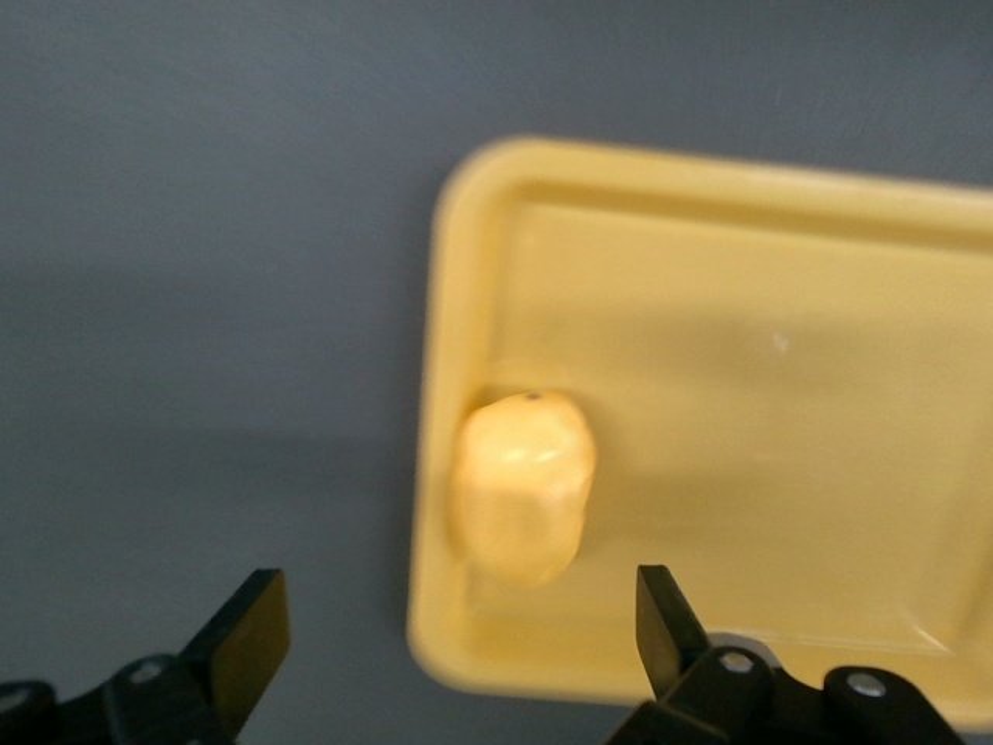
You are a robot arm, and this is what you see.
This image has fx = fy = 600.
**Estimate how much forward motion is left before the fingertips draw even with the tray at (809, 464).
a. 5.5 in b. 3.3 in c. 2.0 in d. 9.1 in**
a

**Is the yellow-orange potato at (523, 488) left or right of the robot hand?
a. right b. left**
a

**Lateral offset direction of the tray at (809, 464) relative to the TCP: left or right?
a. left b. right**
b

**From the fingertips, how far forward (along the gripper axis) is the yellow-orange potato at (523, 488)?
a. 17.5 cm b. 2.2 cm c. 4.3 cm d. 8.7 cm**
d

